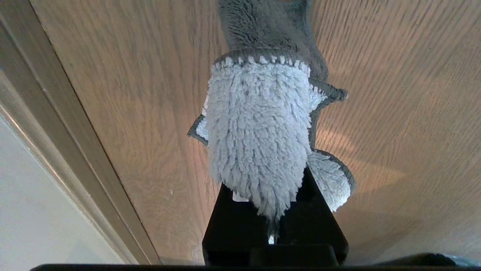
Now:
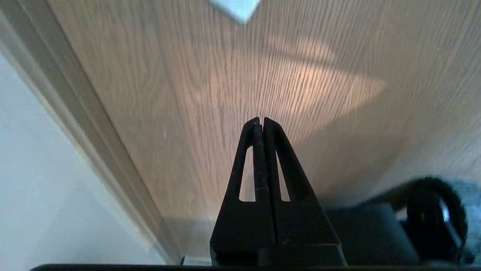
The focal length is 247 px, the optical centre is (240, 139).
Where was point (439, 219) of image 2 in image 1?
out of view
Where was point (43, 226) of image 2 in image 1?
out of view
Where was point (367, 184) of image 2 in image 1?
[374, 252]
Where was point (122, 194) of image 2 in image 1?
[121, 244]
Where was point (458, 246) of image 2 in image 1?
out of view
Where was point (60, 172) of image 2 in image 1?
[60, 236]
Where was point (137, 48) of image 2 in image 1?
[153, 120]
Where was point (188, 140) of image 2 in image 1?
[194, 198]
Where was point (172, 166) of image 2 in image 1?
[174, 217]
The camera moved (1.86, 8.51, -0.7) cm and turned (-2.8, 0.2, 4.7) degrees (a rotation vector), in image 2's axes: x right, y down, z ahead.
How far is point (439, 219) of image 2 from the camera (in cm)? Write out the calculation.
Same point in image 1: out of view, so can't triangulate
Depth ≈ 38.9 cm
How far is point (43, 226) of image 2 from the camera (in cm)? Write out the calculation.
Same point in image 1: out of view, so can't triangulate
Depth ≈ 31.4 cm
